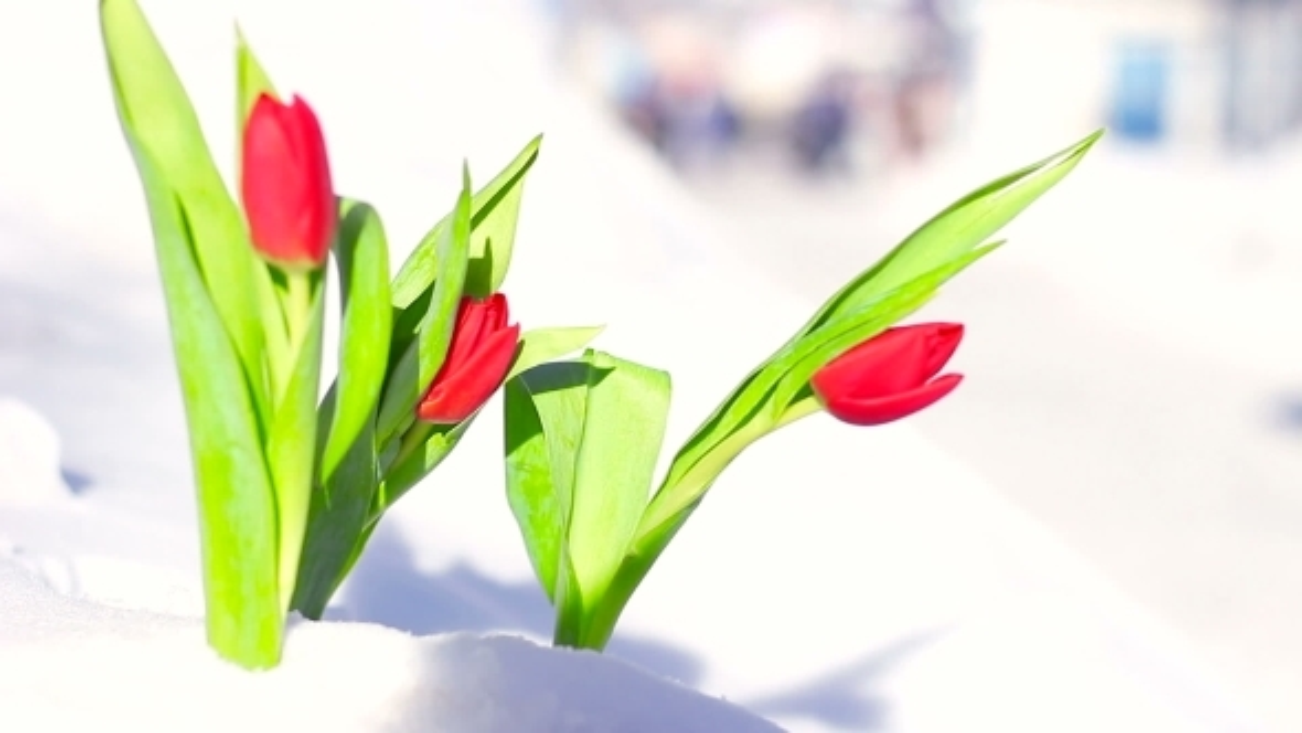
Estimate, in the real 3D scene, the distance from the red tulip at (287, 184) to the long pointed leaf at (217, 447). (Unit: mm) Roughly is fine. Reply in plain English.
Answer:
Roughly 85 mm in a straight line.
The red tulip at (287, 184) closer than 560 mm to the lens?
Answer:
No
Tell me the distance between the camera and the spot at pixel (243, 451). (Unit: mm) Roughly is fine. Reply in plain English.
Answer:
The spot at pixel (243, 451) sits about 752 mm away.
